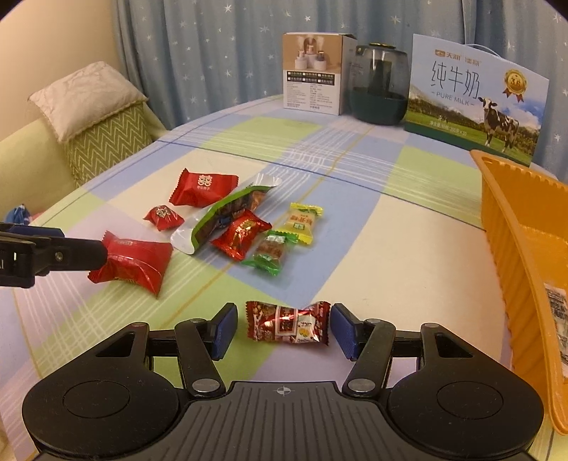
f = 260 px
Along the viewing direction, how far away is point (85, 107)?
71.6 centimeters from the camera.
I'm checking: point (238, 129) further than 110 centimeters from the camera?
no
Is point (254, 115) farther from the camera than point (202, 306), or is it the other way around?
Point (254, 115) is further away.
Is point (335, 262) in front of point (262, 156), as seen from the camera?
yes
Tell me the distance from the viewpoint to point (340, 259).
21.1 centimeters from the camera.
